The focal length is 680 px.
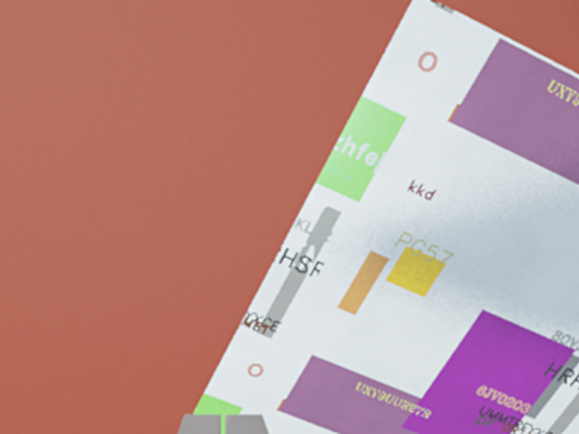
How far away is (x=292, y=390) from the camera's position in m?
0.297

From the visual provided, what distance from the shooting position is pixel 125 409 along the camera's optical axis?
0.294 meters

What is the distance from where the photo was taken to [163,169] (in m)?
0.258

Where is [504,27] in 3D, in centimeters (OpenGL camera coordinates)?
(7.5, 6.6, -25.1)

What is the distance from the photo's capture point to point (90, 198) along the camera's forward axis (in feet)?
0.849

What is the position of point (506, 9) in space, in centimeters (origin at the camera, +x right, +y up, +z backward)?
(7.5, 7.1, -24.9)

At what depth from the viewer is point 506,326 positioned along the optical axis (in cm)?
29.4

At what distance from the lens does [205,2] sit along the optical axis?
239 millimetres

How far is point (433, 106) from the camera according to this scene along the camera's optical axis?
25.8 cm

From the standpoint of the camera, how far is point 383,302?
0.285 meters

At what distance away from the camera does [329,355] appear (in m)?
0.292
